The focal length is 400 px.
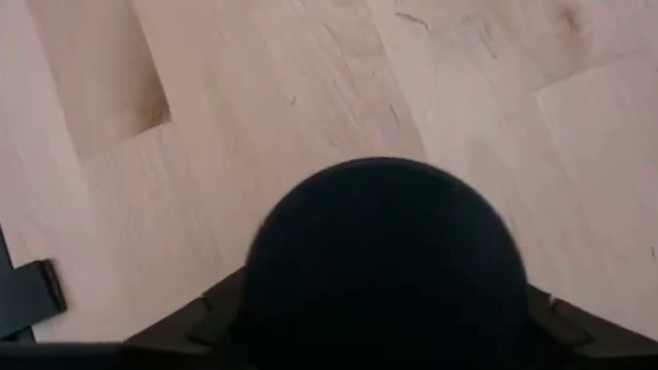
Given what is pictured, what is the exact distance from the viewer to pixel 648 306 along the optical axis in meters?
0.151

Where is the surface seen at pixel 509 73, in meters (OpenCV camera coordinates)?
(0.072, -0.045, 0.163)

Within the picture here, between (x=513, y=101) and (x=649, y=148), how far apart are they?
0.179ft

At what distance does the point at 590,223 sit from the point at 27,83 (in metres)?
0.244

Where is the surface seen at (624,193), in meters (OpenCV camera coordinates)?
(0.114, 0.003, 0.156)

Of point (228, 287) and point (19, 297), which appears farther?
point (19, 297)

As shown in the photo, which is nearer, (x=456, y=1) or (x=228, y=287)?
(x=228, y=287)

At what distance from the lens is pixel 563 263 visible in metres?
0.155

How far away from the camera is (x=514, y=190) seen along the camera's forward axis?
0.520 feet

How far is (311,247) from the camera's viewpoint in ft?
0.213

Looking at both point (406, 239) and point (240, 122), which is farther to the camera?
point (240, 122)

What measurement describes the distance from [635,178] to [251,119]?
153 millimetres

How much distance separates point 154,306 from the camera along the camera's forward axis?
16.4cm

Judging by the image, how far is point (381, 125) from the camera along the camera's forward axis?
0.164 metres

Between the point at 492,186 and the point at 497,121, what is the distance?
0.026 m

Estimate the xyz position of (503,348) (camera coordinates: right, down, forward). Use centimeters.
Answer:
(2.7, 2.6, 6.2)

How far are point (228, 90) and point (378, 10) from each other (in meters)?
0.071

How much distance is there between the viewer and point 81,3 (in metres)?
0.178

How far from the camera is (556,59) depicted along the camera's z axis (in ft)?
0.532

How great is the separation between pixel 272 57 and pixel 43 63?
10.3 centimetres

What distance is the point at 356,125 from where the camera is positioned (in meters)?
0.165
